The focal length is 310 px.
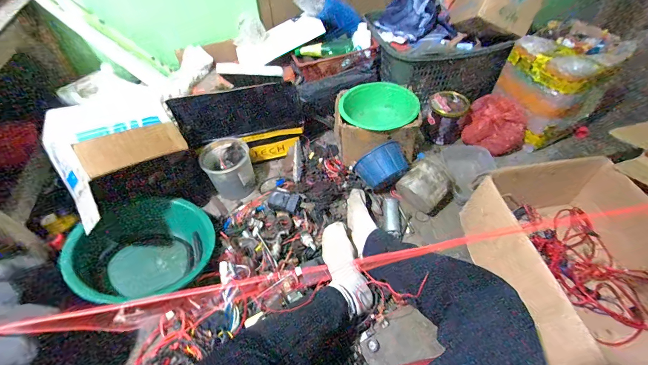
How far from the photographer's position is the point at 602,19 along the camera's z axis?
0.980 meters

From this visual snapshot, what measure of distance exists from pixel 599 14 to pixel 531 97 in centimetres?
29.4

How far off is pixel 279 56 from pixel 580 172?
104.7 centimetres

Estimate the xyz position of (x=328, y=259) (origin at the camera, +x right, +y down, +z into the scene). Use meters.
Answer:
(0.014, 0.216, 0.862)

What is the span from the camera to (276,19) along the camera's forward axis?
125.9cm

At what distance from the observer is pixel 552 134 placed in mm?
1107

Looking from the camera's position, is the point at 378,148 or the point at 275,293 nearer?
the point at 275,293

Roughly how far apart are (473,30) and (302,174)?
2.769 ft

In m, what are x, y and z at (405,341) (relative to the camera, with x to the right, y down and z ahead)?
(0.210, 0.407, 0.787)

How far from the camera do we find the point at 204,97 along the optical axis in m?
1.066

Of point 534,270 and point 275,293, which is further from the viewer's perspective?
point 275,293

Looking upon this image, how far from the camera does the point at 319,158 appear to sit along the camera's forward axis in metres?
1.192

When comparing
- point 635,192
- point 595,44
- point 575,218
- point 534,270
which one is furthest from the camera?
point 595,44

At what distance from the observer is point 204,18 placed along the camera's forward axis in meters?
1.211

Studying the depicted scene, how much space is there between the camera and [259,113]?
3.692 feet

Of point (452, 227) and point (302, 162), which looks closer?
point (452, 227)

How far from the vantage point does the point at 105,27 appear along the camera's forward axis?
1.018 metres

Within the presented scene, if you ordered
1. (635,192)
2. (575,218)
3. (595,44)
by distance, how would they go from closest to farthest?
(635,192)
(575,218)
(595,44)

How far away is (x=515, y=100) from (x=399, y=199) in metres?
0.605

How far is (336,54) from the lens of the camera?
1180 mm

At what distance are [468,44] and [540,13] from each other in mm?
281

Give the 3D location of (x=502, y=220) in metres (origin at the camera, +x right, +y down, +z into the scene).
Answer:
(0.460, 0.097, 0.792)

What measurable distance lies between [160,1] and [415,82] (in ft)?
3.313
